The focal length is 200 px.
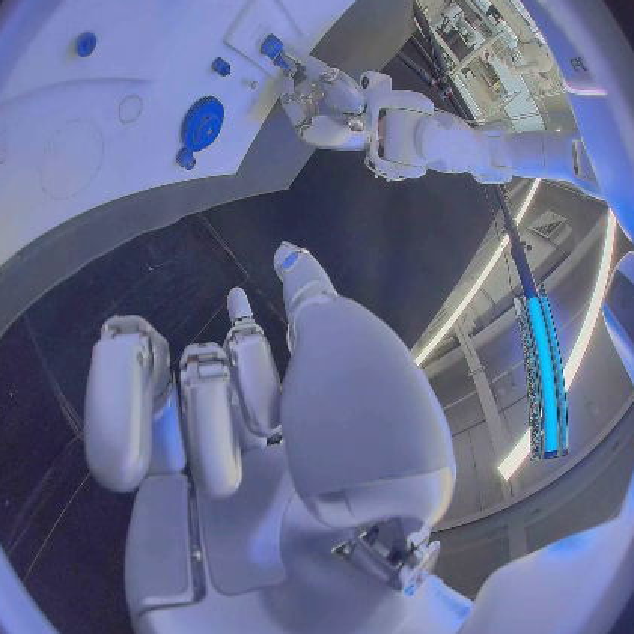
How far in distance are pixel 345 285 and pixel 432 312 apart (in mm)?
657

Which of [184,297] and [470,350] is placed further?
[470,350]

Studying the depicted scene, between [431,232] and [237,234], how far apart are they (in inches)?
44.59

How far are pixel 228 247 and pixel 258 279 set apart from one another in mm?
216

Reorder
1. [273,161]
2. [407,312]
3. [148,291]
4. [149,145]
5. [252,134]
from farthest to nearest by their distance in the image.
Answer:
[407,312]
[148,291]
[273,161]
[252,134]
[149,145]

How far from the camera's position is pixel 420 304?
1257 mm

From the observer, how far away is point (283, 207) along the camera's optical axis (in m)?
0.974

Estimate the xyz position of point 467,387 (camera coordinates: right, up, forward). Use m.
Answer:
(2.073, -0.756, 2.303)

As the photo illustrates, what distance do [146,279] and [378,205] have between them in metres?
1.151

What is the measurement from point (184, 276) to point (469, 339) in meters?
3.184

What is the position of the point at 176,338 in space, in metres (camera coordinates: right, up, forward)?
(-0.543, -0.065, 0.672)

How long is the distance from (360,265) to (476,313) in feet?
8.875

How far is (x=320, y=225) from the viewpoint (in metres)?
1.029

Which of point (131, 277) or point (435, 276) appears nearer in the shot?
point (131, 277)

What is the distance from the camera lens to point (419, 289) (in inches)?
48.13

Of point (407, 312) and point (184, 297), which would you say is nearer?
point (184, 297)

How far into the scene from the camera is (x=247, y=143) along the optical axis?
1.043 feet

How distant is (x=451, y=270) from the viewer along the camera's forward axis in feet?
3.978

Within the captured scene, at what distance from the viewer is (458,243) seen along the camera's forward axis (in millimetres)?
1159

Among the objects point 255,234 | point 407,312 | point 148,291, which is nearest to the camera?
point 148,291

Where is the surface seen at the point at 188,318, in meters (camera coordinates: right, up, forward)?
(-0.525, -0.003, 0.734)

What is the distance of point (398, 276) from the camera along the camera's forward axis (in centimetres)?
117.5

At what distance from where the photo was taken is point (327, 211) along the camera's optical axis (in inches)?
39.67
